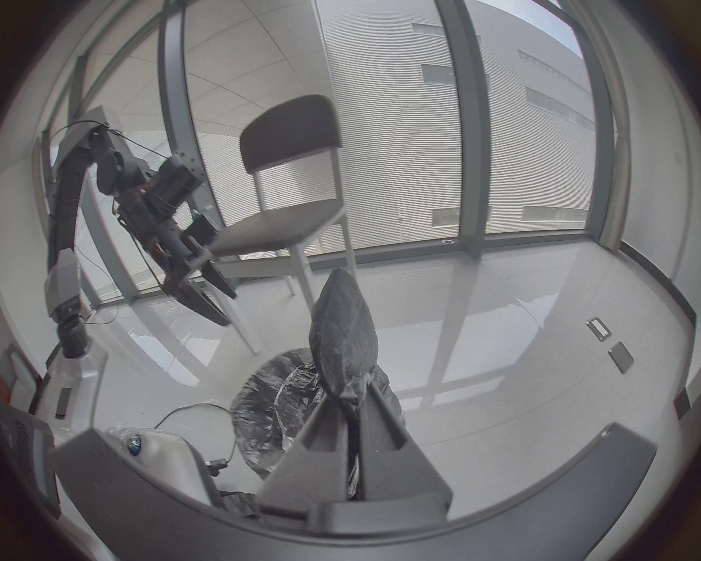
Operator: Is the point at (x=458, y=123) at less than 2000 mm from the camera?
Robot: yes
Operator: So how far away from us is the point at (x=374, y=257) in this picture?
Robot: The camera is 106.0 cm from the point at (x=374, y=257).
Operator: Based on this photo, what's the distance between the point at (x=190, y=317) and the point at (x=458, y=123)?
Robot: I'd say 184.4 cm.
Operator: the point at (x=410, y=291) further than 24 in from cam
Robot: yes
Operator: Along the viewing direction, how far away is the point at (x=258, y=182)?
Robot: Its depth is about 65.9 cm.
